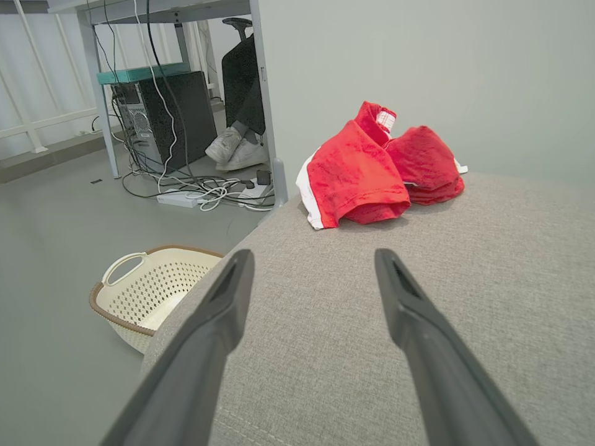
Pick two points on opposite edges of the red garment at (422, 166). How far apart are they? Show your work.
True size ≈ 6.3 cm
Edge pixels: (402, 177), (451, 153)
Size in the image = √((451 − 402)² + (177 − 153)²) = 55 px
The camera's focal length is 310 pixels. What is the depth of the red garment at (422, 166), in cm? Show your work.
Depth = focal length × true size / size in the image = 310 × 6.3 / 55 = 35.5 cm
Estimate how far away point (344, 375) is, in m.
0.20
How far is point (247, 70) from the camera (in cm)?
146.7
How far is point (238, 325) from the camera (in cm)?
8.4
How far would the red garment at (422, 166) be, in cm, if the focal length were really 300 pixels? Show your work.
Depth = focal length × true size / size in the image = 300 × 6.3 / 55 = 34.4 cm
